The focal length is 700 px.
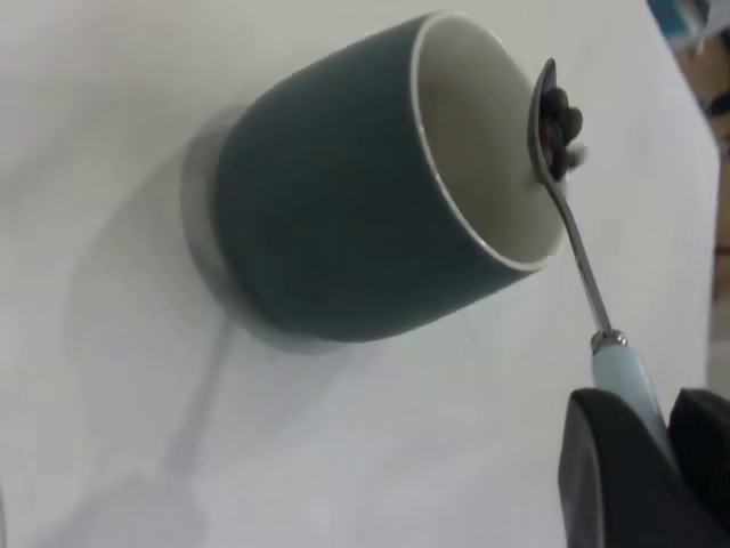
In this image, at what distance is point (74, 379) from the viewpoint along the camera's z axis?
18.9 centimetres

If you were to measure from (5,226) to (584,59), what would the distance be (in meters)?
0.469

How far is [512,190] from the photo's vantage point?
23.8 cm

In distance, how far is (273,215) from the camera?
0.210m

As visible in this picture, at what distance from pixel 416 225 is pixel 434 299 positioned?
0.030m

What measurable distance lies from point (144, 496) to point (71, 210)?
83mm

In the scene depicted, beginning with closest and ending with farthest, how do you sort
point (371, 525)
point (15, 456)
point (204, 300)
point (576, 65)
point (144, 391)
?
point (15, 456)
point (144, 391)
point (204, 300)
point (371, 525)
point (576, 65)

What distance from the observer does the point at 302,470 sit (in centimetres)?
23.8

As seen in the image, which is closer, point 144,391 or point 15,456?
point 15,456

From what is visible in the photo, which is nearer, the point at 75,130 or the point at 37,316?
the point at 37,316

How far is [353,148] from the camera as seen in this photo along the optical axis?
19.0cm

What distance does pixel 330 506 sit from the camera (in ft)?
0.797

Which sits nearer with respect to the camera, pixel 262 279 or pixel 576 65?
pixel 262 279

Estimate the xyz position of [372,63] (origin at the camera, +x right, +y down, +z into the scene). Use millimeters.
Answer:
(0, -60, 192)

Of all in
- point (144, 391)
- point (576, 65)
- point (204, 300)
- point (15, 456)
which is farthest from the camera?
point (576, 65)

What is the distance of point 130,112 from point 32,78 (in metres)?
0.030

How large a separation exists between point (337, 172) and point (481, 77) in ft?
0.228

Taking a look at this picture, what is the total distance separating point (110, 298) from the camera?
0.664ft

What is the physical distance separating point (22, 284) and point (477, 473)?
0.204 m

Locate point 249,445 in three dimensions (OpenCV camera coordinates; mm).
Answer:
(-40, 52, 224)

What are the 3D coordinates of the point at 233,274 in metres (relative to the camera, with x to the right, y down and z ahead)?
(-0.047, -0.003, 0.235)

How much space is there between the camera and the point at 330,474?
246mm

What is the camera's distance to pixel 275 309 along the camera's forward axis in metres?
0.235
